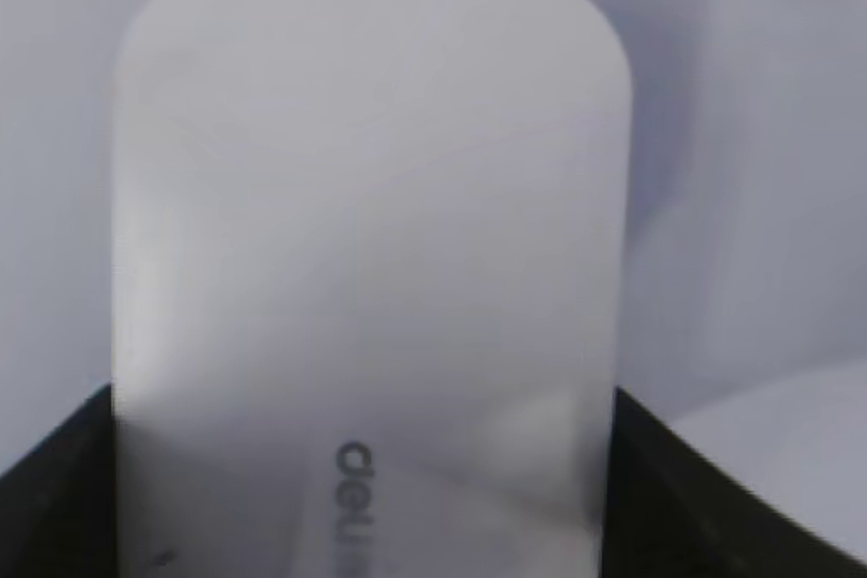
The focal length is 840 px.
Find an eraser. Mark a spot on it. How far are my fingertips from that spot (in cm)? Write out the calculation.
Where the fingertips would meet: pixel (353, 434), depth ≈ 12.1 cm
Eraser: pixel (368, 272), depth ≈ 9.7 cm
Forward = object depth - fingertip depth = 9.7 - 12.1 = -2.4 cm
Right of the fingertips ≈ 0.2 cm
Down from the fingertips ≈ -2.4 cm
Straight-line distance = √(forward² + right² + down²) = √((-2.4)² + 0.2² + (-2.4)²) = 3.4 cm
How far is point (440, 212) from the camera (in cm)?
9.6
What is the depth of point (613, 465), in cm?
9.9
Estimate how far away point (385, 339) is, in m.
0.098
